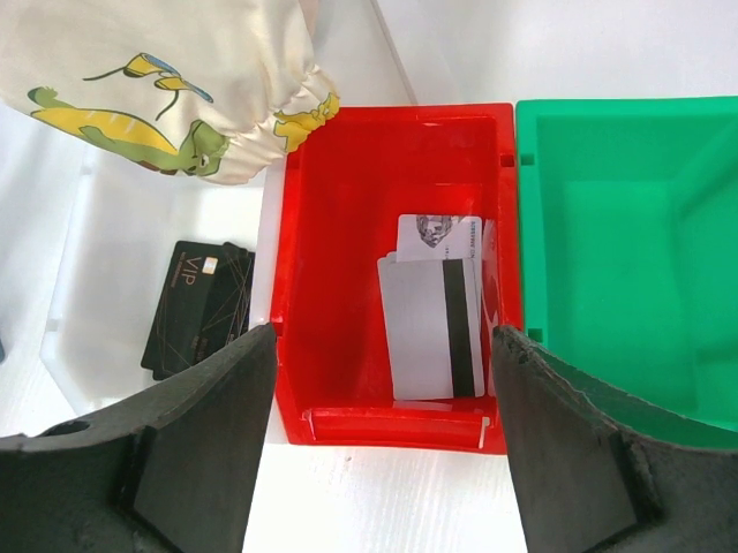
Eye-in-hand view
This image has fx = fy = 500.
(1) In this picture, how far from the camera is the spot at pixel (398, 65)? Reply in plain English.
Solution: Approximately 14 in.
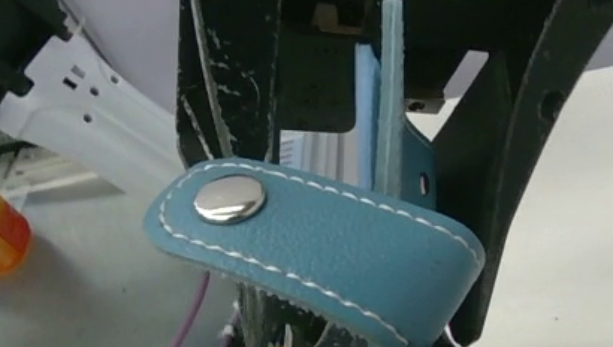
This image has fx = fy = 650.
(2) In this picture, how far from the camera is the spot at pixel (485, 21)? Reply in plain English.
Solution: Approximately 7 in.
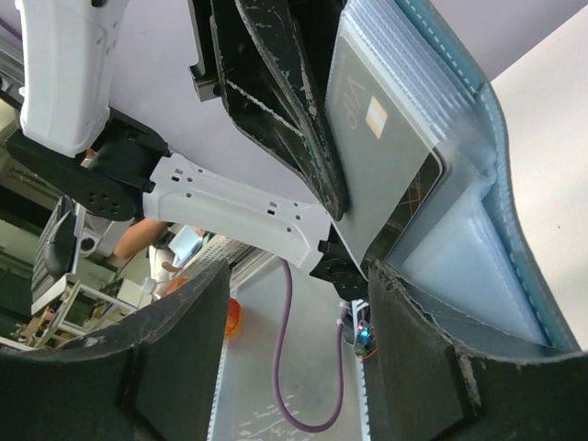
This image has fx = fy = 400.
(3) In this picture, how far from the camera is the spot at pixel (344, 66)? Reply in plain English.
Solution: Approximately 5 in.
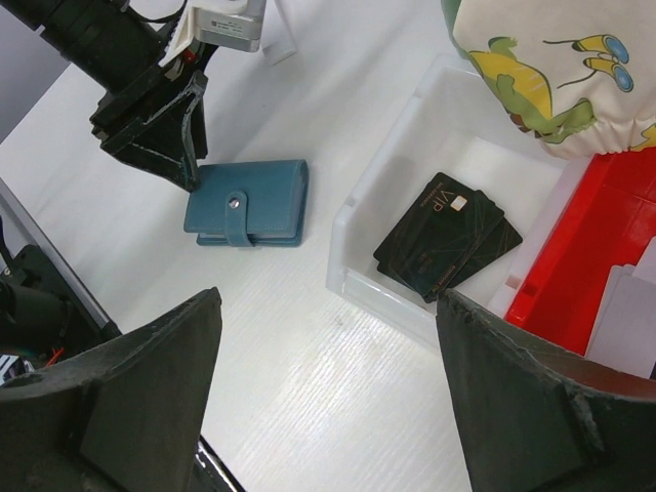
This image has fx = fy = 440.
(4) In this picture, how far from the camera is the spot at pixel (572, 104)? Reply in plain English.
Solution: Approximately 8 in.
